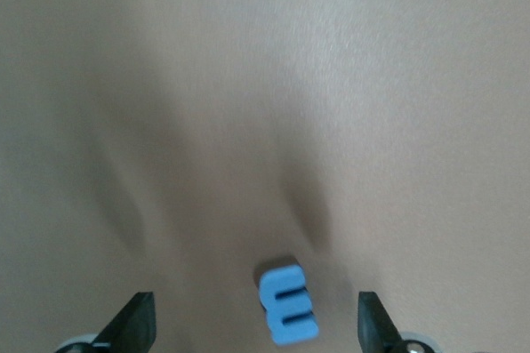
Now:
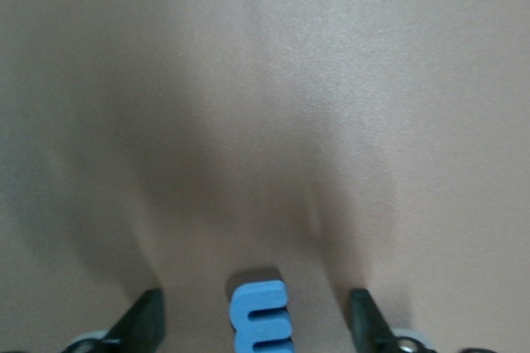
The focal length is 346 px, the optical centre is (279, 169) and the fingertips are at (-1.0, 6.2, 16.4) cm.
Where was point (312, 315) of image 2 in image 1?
[327, 290]
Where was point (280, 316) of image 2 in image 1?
[301, 295]
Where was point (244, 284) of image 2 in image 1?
[269, 271]
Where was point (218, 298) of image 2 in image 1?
[248, 285]
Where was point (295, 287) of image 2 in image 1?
[311, 270]
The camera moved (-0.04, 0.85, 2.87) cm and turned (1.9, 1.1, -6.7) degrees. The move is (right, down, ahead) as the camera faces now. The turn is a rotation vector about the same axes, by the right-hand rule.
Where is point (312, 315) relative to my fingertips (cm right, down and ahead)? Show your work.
Same point in image 1: (327, 290)
Lens distortion: small
Without the rotation = (327, 290) rotated by (-1.9, -1.1, 6.7) degrees = (306, 307)
Disparity in y = 307 - 315 = -8 px, too small to triangulate
Depth by eye: about 14.6 cm
Right of the camera = (x - centre x) * depth / focal length = (312 - 279) * 14.6 / 346 = 1.4 cm
Down from the camera = (y - centre y) * depth / focal length = (315 - 169) * 14.6 / 346 = 6.2 cm
Offset = (right, down, depth) - fingertips = (1.4, 6.2, 14.6) - (-1.0, 6.2, 16.4) = (2.4, 0.0, -1.8) cm
Is that point where the fingertips would close? maybe
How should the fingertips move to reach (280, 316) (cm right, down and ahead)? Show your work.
Same point in image 1: (301, 295)
Lens distortion: small
Without the rotation = (301, 295) rotated by (-1.9, -1.1, 6.7) degrees = (279, 309)
Disparity in y = 309 - 316 = -7 px, too small to triangulate
Depth by eye: about 14.1 cm
Right of the camera = (x - centre x) * depth / focal length = (280 - 279) * 14.1 / 346 = 0.0 cm
Down from the camera = (y - centre y) * depth / focal length = (316 - 169) * 14.1 / 346 = 6.0 cm
Offset = (right, down, depth) - fingertips = (0.0, 6.0, 14.1) - (-1.0, 6.2, 16.4) = (1.0, -0.2, -2.3) cm
Is that point where the fingertips would close? yes
